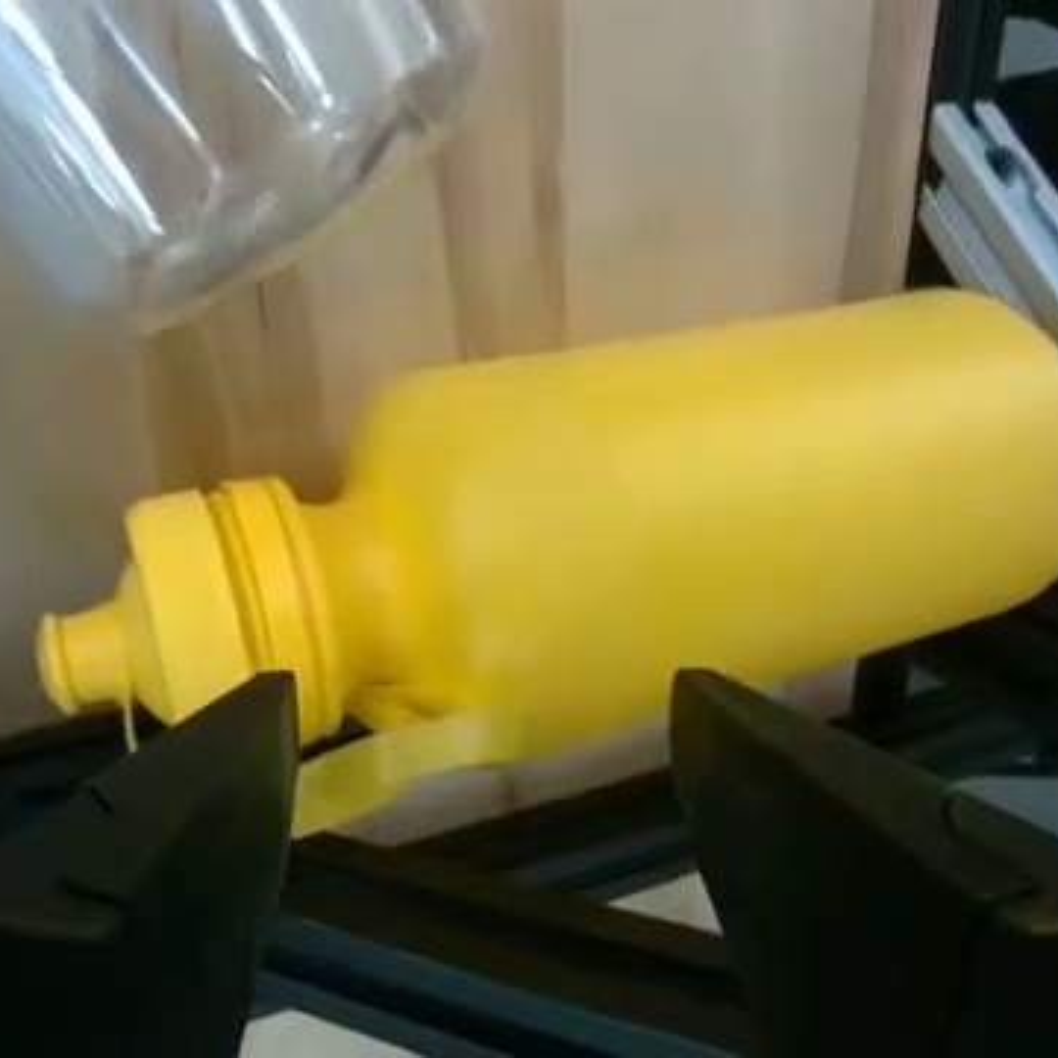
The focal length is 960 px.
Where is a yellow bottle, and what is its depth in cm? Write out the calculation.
Location: (753, 498)
Edges: (508, 361), (625, 725)
Size in the image = √((625 − 508)² + (725 − 361)²) = 382 px
Physical size ≈ 6.7 cm
Depth = focal length × physical size ÷ size in the image = 960 × 6.7 ÷ 382 = 16.8 cm
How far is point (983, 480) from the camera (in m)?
0.171
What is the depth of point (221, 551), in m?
0.148
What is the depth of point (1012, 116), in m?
0.226
